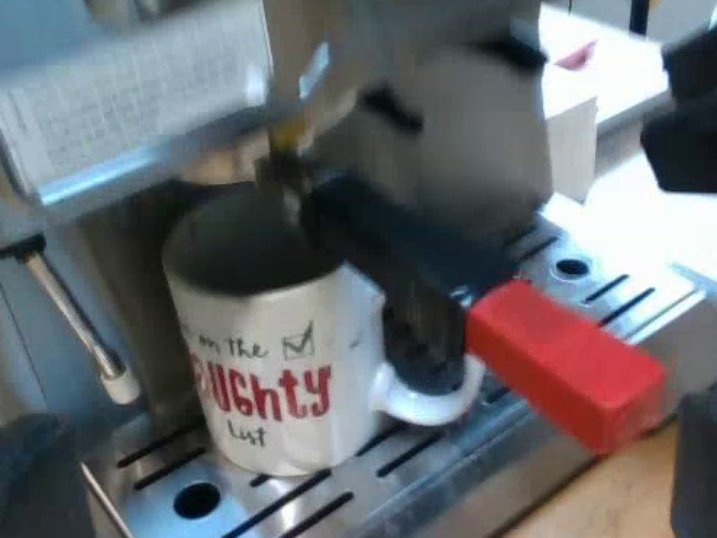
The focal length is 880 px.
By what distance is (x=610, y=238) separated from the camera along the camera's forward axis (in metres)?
0.470

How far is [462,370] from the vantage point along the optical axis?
0.401 metres

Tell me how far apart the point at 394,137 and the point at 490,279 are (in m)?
0.191

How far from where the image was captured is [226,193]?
1.182ft

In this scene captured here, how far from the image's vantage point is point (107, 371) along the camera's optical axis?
1.200 feet

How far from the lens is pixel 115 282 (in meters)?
0.356

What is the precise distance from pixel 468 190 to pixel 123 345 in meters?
0.193

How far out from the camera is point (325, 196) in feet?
0.869

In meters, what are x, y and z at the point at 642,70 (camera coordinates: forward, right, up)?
(0.724, 0.232, 0.163)

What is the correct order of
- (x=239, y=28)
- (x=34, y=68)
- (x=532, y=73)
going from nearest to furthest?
(x=34, y=68), (x=239, y=28), (x=532, y=73)

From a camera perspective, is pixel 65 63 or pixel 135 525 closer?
pixel 65 63

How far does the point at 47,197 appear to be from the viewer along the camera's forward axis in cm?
20.8

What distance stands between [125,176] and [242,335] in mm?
113

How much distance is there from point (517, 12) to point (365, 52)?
62 millimetres

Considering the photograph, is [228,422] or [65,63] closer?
[65,63]

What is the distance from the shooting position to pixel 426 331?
0.769ft

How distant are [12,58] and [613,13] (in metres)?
1.259

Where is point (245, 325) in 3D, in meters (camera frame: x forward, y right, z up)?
(0.317, -0.041, -0.020)

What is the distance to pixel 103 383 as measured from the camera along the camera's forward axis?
370 mm

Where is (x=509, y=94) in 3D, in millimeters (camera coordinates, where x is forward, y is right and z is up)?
(447, 76, 88)

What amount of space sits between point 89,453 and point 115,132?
0.703ft

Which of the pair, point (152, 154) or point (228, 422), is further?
point (228, 422)

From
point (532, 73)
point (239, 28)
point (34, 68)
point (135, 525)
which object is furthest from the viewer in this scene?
point (532, 73)
